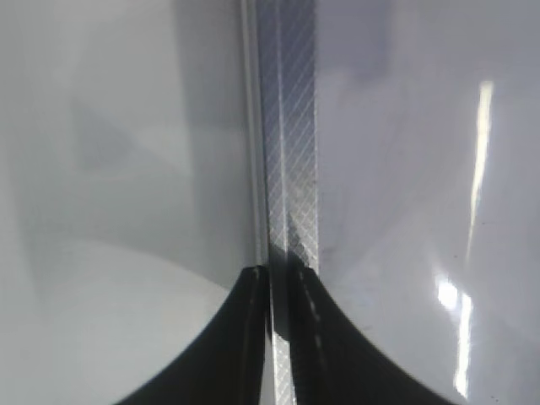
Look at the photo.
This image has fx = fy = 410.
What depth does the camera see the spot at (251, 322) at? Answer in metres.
0.087 m
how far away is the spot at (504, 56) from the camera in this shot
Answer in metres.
0.129 m
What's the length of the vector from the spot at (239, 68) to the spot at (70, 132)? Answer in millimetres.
46 mm
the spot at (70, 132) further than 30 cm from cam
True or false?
false
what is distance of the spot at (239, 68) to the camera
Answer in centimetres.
11.2 cm
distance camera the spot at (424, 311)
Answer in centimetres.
15.1 cm
